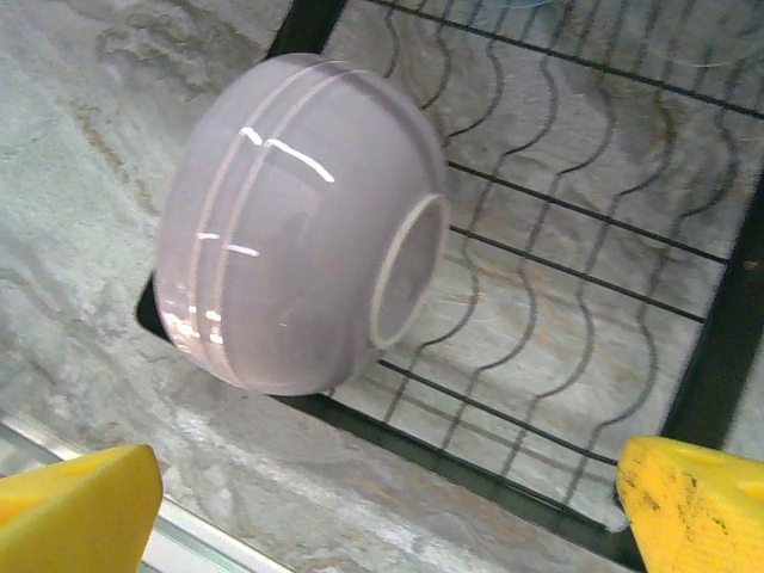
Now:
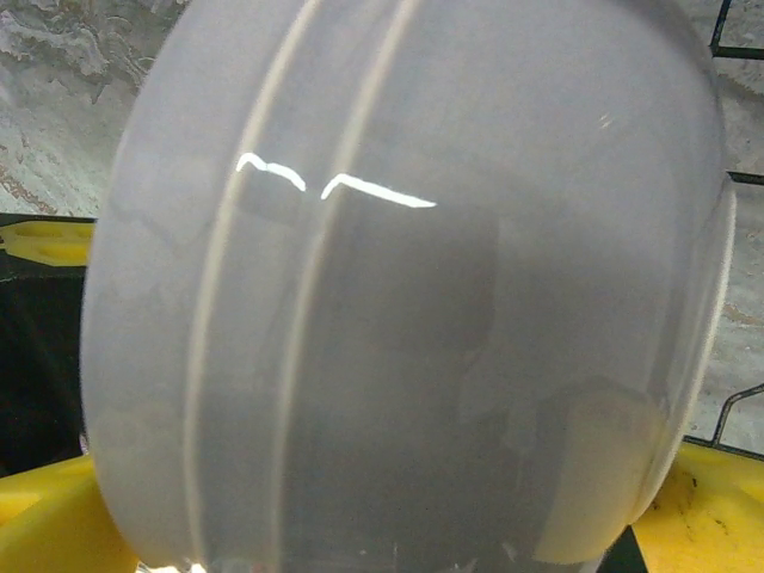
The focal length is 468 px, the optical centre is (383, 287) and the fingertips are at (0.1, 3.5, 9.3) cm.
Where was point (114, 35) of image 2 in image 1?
[219, 66]
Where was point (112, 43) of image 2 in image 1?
[216, 71]
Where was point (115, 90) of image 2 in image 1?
[206, 97]
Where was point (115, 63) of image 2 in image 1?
[213, 82]
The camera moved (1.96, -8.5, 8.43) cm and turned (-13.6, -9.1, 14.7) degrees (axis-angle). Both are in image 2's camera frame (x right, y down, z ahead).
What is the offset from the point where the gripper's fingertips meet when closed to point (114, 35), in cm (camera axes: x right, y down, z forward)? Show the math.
Same point in image 1: (219, 66)
Lens distortion: small
Corrected for the turn = (219, 66) rotated by (13.6, 9.1, -14.7) degrees = (213, -24)
Shift in x = 213 − 114 = 99 px
Pixels from centre = 213 − 383 = -170 px
Depth = (focal length × move right − pixels from centre × move ahead) ÷ shift = (468 × 1.96 − (-170) × 8.43) ÷ 99 = (917.28 − (-1433.1)) ÷ 99 = 2350.38 ÷ 99 = 23.7 cm
Right of the camera ≈ -13.9 cm
Down from the camera ≈ -13.0 cm
From the fingertips = (right, down, depth) − fingertips = (-13.9, -13.0, 23.7) − (0.1, 3.5, 9.3) = (-14.0, -16.5, 14.4) cm
Between the fingers? no
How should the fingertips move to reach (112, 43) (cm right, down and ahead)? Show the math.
Same point in image 1: (216, 71)
Lens distortion: small
Corrected for the turn = (216, 71) rotated by (13.6, 9.1, -14.7) degrees = (212, -17)
Shift in x = 212 − 112 = 100 px
Pixels from centre = 212 − 383 = -171 px
Depth = (focal length × move right − pixels from centre × move ahead) ÷ shift = (468 × 1.96 − (-171) × 8.43) ÷ 100 = (917.28 − (-1441.53)) ÷ 100 = 2358.81 ÷ 100 = 23.6 cm
Right of the camera ≈ -13.9 cm
Down from the camera ≈ -12.5 cm
From the fingertips = (right, down, depth) − fingertips = (-13.9, -12.5, 23.6) − (0.1, 3.5, 9.3) = (-14.0, -16.0, 14.3) cm
Between the fingers? no
